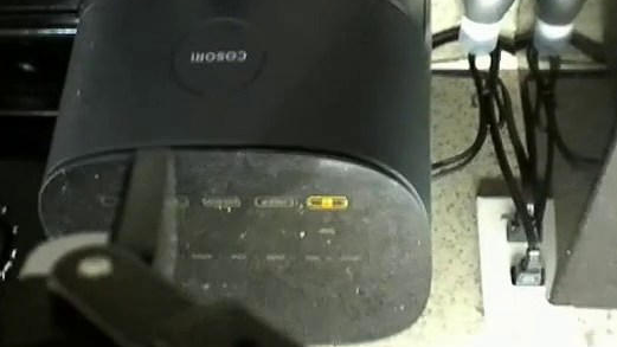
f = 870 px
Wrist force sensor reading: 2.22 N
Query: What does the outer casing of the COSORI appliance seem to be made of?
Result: It seems to be made of dark plastic.
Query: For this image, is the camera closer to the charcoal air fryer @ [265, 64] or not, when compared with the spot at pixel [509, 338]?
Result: Yes.
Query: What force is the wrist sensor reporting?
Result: The wrist sensor is reporting 2.22 N.
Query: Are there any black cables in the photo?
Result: Yes, there are.
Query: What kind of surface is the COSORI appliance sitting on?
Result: A light speckled countertop
